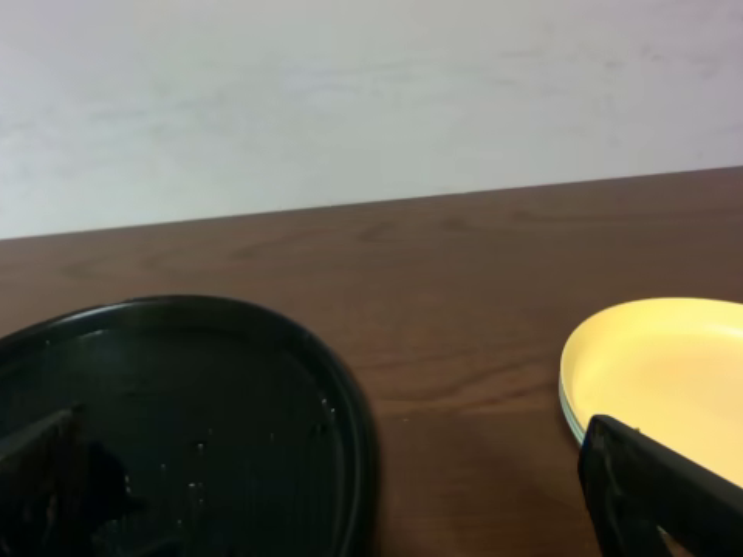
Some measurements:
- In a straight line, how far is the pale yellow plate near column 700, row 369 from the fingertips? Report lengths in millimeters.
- 315 millimeters
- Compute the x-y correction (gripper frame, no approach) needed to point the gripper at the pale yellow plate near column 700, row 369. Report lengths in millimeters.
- 230 millimeters right, 109 millimeters down
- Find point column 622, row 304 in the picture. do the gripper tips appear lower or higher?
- lower
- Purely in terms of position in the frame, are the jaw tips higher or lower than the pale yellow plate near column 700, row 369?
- lower
